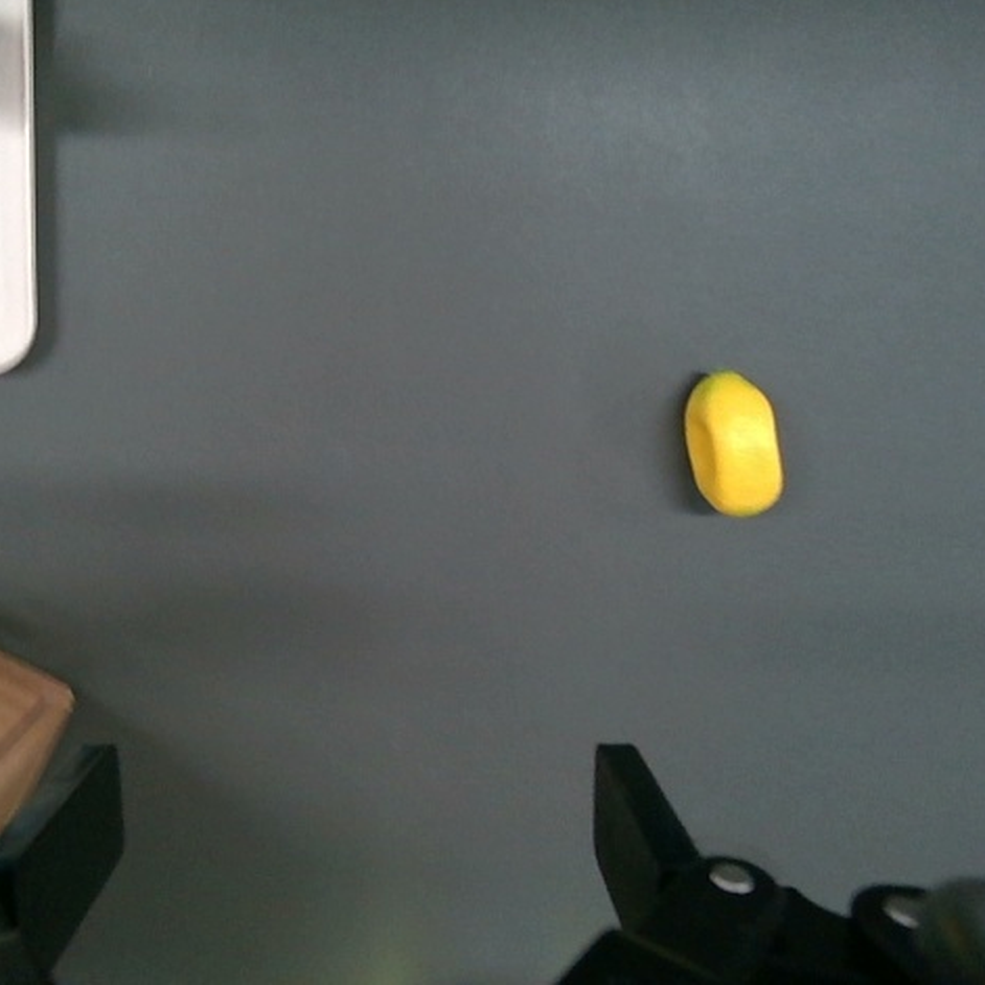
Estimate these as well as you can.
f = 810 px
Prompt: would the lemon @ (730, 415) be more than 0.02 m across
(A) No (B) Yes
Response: (B) Yes

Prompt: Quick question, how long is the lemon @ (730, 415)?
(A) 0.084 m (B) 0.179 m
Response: (A) 0.084 m

